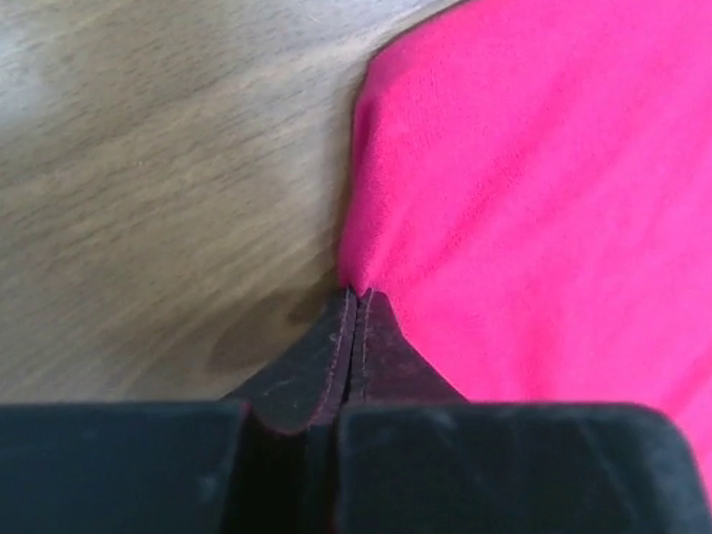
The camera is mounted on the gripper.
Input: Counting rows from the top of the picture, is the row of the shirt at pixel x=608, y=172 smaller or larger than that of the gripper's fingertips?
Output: smaller
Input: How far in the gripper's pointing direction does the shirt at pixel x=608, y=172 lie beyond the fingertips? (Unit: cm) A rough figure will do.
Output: 5
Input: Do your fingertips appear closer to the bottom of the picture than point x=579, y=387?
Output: no
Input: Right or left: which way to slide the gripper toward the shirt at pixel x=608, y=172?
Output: right
